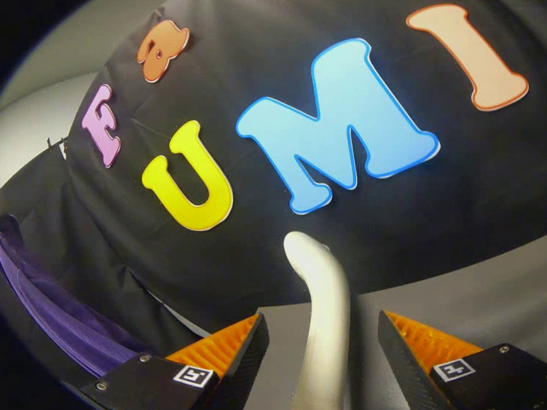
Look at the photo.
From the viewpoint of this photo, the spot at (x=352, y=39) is 33.7 cm away.
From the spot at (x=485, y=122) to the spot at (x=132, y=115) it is 95.7 cm.
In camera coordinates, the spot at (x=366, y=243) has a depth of 53.0 cm.
